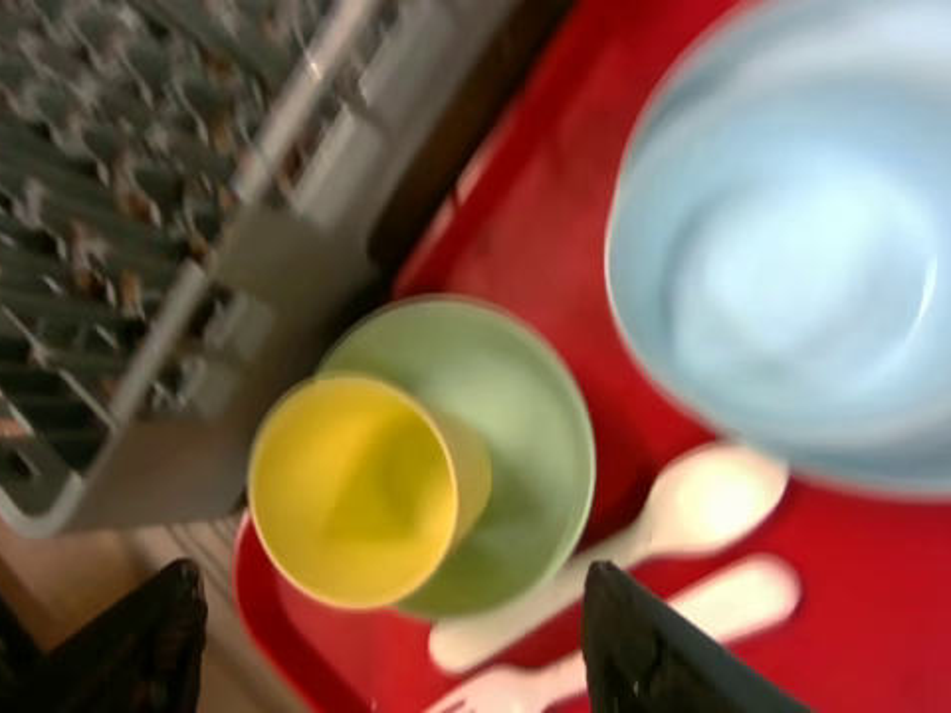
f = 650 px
approach-axis distance from fingertips to the red tray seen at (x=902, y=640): 87 mm
gap fingertips the cup: 179 mm
end effector approach offset of the white fork: 103 mm
Image up/down needed from the gripper axis for the white fork: Down
the white fork left-right relation to gripper: Right
